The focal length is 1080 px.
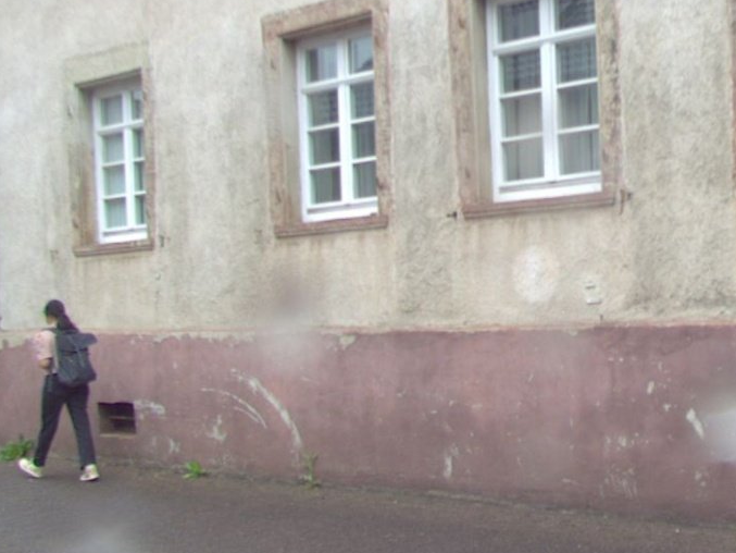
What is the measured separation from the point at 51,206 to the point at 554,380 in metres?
6.19

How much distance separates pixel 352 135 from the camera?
8671 mm

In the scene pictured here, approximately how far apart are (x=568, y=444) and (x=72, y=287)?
585 centimetres

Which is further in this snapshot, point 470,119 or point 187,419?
point 187,419

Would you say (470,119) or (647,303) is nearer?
(647,303)

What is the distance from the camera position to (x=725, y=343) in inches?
240

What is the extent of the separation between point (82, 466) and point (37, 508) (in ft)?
3.98

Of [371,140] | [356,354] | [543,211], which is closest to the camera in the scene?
[543,211]

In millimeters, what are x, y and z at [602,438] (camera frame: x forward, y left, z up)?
(6706, -1487, -992)

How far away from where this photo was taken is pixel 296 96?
903 cm

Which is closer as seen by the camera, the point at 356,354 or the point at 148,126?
the point at 356,354

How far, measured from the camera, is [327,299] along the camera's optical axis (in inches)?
336

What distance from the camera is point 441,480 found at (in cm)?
770

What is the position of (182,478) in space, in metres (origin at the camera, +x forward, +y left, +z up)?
(9.64, 1.55, -1.68)

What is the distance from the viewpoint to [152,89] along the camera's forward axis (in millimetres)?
10133

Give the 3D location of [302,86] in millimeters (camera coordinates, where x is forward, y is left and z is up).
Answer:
(8976, 485, 1471)

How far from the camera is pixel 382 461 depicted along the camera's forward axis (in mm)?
8118

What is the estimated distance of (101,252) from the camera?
419 inches

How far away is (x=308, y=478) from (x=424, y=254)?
2.02m

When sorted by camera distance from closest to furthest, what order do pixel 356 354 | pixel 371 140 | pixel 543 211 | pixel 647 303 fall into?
1. pixel 647 303
2. pixel 543 211
3. pixel 356 354
4. pixel 371 140

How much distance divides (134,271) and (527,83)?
13.6 ft

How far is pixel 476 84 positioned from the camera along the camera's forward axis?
7593 mm

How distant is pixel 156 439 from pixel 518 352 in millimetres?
4142
